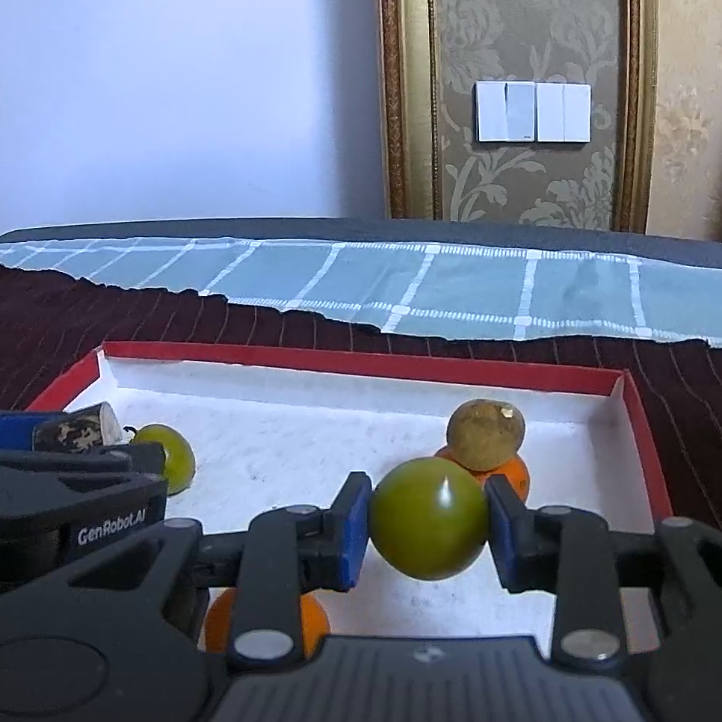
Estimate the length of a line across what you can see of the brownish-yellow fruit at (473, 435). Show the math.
True span ~ 3.0 cm
Opposite edges: (446, 435), (524, 435)
Span in pixels = 524 - 446 = 78 px
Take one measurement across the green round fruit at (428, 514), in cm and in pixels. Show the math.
True span ~ 3.0 cm
Opposite edges: (428, 457), (428, 580)
Span in pixels = 580 - 457 = 123 px
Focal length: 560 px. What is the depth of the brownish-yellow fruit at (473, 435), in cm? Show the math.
Depth = focal length * true span / span in pixels = 560 * 3.0 / 78 = 21.5 cm
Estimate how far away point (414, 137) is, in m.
0.750
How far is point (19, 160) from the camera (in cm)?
79.3
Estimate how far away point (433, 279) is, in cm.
46.2
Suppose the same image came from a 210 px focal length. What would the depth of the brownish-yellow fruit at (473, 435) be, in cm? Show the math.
Depth = focal length * true span / span in pixels = 210 * 3.0 / 78 = 8.1 cm
